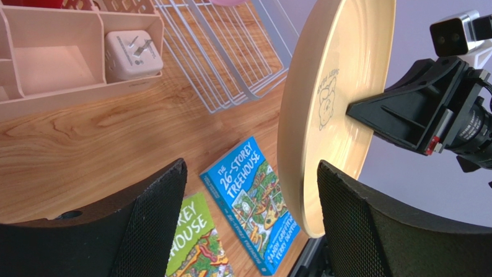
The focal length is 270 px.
Q: In the picture, is moving to the white plug adapter from the centre a move away from or towards the left edge?
A: towards
Q: If the image is split into two equal columns numbered 0 and 1 from the left, which holds the round cream plate near (337,74), column 0 or column 1?
A: column 1
